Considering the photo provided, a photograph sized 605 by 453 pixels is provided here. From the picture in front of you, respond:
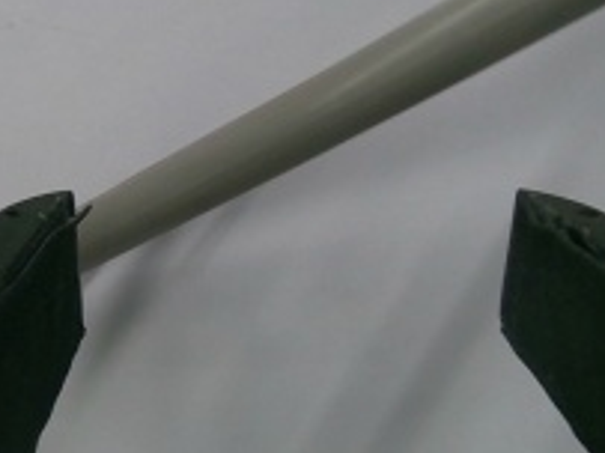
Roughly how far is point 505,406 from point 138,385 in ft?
0.333

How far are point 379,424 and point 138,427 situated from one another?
6.9cm

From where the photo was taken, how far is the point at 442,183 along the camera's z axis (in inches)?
8.00

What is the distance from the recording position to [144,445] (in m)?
0.183

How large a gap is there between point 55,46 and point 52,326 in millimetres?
218

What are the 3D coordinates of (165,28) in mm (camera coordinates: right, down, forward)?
(-57, -83, 260)

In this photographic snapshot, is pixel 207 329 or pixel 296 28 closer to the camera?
pixel 207 329

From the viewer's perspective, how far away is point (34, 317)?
80mm

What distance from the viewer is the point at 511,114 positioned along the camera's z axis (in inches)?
8.24

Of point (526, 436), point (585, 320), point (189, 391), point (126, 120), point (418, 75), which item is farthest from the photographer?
point (126, 120)

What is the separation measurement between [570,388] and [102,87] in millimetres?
212

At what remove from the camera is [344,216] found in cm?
20.4

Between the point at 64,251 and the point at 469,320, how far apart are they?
0.123 meters

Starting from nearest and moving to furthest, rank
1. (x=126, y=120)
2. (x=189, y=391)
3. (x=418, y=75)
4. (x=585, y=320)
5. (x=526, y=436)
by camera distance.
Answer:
(x=585, y=320)
(x=418, y=75)
(x=526, y=436)
(x=189, y=391)
(x=126, y=120)

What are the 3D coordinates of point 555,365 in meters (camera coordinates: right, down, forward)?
(0.034, 0.019, 0.093)

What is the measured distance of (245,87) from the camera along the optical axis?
23.6cm

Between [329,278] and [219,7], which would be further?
[219,7]

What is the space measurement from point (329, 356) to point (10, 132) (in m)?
0.161

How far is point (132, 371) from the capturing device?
19.4cm

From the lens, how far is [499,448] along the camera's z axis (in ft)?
0.548

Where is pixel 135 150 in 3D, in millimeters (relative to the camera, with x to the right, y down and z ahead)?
(-62, -28, 233)

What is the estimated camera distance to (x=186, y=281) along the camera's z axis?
204mm

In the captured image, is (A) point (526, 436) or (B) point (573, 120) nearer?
(A) point (526, 436)
